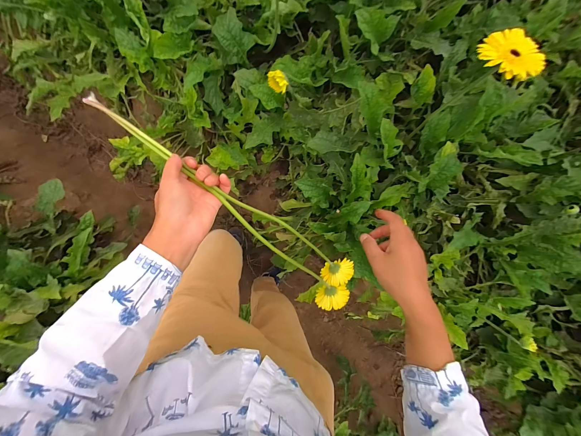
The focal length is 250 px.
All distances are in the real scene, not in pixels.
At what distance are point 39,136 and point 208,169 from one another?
1.426 meters

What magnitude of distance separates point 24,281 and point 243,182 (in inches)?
28.90

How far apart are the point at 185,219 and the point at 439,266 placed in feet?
2.382

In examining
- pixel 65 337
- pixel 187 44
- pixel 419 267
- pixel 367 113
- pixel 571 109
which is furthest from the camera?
pixel 571 109

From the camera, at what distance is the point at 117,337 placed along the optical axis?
0.261 meters

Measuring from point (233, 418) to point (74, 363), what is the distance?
6.40 inches

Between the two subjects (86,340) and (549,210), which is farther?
(549,210)

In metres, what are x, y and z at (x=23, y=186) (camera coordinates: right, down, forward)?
(-1.103, -0.132, 1.044)

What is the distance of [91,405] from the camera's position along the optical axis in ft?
0.813

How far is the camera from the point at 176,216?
29.6 centimetres

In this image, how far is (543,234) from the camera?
0.604m

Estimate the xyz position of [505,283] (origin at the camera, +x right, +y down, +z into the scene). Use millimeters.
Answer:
(655, 200, 771)

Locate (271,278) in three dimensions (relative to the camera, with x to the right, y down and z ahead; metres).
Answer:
(-0.090, 0.284, 1.186)

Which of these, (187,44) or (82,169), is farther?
(82,169)

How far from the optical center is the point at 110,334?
0.257m

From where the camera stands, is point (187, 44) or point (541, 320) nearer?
point (187, 44)

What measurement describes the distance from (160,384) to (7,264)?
732 mm

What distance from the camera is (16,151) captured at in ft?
3.851

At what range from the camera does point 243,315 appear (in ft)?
3.440

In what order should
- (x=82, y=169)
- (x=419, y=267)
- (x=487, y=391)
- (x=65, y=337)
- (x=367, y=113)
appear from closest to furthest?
(x=65, y=337) → (x=419, y=267) → (x=367, y=113) → (x=82, y=169) → (x=487, y=391)

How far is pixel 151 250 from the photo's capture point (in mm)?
289

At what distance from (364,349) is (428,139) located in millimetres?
1122

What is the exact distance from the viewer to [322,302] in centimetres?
51.0
